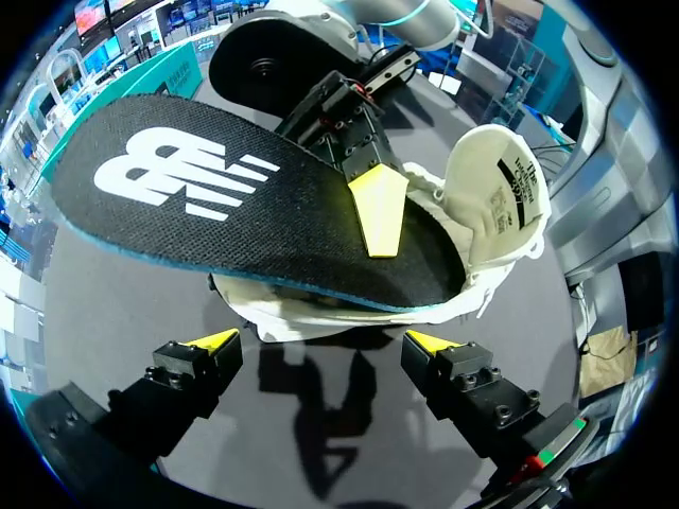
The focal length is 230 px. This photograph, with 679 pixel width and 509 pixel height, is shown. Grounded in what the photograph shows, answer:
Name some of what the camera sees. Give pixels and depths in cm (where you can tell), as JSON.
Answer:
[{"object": "insole", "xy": [213, 212], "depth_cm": 5.8}, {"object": "shoe", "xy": [309, 319]}, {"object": "tongue", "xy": [499, 195]}]

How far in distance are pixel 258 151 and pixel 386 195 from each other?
0.06 metres

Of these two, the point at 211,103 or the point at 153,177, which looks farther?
the point at 211,103

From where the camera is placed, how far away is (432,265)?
13.0 cm

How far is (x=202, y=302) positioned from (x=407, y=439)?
236 millimetres

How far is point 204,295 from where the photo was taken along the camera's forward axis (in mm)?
191

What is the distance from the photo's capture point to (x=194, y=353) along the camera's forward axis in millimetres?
63

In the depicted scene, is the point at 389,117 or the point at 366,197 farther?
the point at 389,117

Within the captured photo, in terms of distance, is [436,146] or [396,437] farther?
[436,146]

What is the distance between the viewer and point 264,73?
0.308 feet

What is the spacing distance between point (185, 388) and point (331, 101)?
0.484 feet

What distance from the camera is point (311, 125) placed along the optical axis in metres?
0.12

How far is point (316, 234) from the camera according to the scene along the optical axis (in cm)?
8.0

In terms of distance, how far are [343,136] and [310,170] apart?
4.3cm

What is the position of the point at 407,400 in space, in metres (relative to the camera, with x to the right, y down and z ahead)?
(0.068, 0.132, 0.162)

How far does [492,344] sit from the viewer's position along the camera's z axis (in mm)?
182

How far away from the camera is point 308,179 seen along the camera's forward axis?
8.5cm

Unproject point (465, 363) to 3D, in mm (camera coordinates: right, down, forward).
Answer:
(43, 35, 57)
